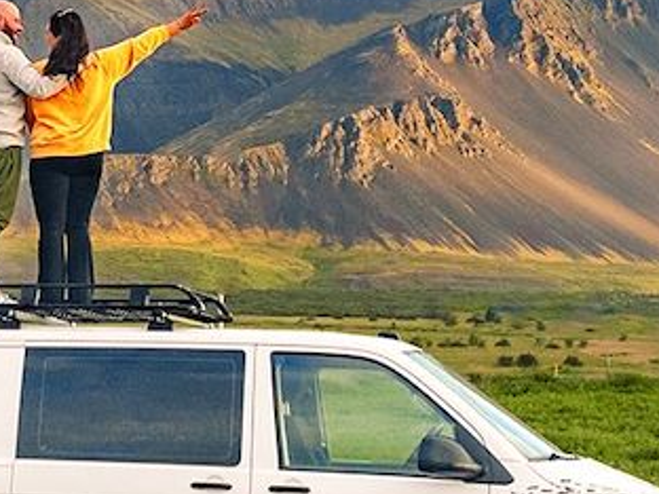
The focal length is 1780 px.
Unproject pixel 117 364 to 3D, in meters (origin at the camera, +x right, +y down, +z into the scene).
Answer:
(-1.15, 0.63, 9.59)

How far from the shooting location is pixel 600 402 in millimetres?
49038

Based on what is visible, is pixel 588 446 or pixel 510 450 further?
pixel 588 446

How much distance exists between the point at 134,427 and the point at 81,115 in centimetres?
285

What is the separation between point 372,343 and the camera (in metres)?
9.71

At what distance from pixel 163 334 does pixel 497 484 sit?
1.94 meters

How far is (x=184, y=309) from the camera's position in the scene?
9934mm

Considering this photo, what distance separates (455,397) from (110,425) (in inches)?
72.7

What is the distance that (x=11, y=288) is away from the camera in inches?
396

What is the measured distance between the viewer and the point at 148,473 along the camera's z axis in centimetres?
931

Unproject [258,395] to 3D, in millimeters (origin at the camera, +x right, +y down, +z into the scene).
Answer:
(-376, 795, 9495)

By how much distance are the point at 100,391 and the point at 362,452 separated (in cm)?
154

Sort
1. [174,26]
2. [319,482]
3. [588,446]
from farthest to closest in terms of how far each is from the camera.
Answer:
[588,446]
[174,26]
[319,482]

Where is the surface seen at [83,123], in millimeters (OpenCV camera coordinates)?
(-1604, -810, 11577)

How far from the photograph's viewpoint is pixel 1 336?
9.67m

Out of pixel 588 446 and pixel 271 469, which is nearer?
pixel 271 469

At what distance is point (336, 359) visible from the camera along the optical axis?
378 inches

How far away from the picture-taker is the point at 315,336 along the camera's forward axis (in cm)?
980

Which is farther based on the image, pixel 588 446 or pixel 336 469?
pixel 588 446

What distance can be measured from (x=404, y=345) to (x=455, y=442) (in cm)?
78

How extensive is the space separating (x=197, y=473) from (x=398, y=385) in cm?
120

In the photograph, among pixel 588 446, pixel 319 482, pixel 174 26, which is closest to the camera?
pixel 319 482

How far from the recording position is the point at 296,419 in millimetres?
9543
